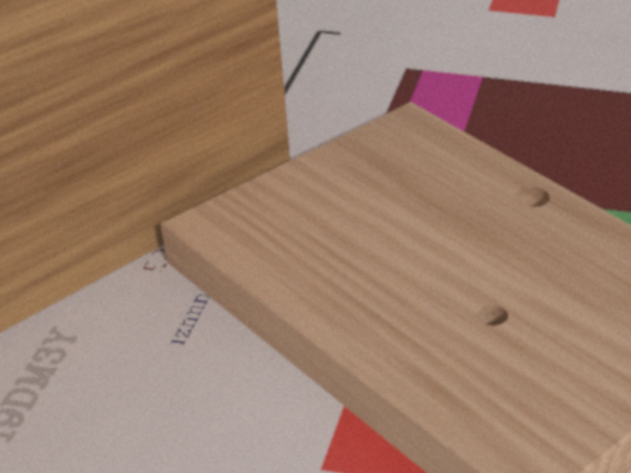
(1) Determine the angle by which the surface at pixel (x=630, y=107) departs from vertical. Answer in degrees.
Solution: 90
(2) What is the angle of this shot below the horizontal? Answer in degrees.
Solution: 37
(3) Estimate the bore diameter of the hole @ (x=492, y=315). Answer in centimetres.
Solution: 0.8
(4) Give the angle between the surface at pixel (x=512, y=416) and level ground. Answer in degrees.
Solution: 0
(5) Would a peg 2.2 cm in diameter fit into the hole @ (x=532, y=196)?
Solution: No
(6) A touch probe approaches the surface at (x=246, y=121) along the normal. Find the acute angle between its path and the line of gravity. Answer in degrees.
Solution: 90
